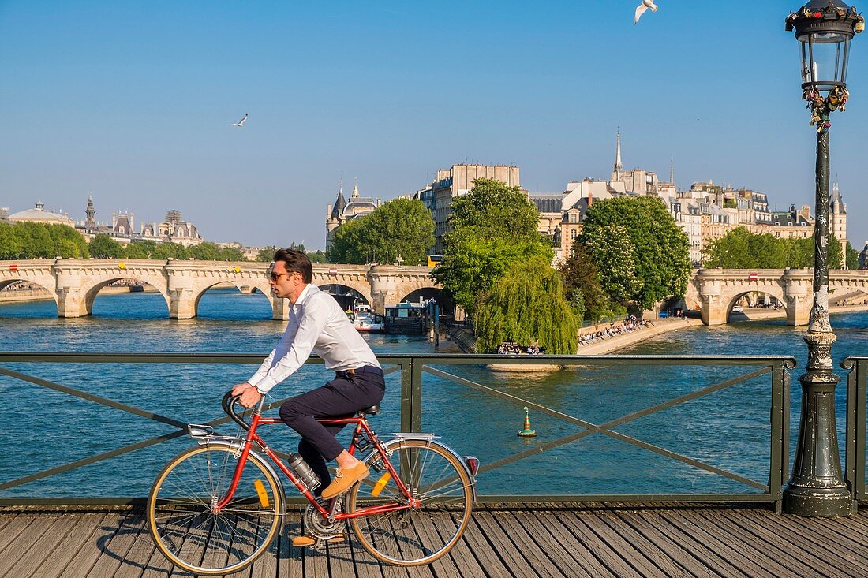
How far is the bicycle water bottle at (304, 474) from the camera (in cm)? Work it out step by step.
Opposite edges: (290, 454), (317, 488)
Actual size ≈ 18.6 cm
Size in pixels = √((317 − 290)² + (488 − 454)²) = 43 px
Focal length ≈ 1140 px
Distance = focal length × actual size / size in pixels = 1140 × 18.6 / 43 = 493.1 cm
